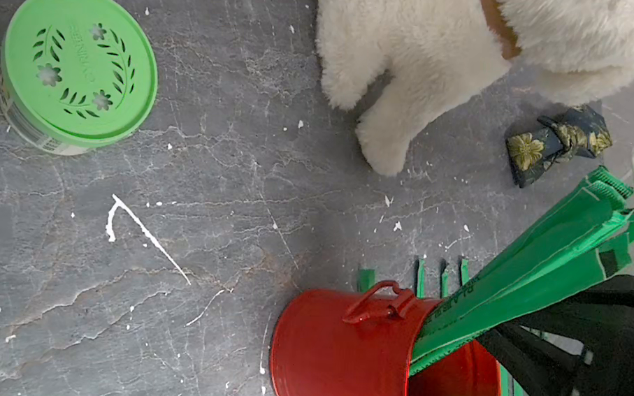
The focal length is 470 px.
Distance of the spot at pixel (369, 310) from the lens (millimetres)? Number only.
273
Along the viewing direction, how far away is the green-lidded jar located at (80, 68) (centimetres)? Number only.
20.3
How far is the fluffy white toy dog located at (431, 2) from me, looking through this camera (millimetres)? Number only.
324
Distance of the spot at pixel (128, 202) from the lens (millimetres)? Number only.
261
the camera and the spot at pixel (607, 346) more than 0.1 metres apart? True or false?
True.
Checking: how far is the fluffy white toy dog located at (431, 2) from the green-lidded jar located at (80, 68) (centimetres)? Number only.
22.7
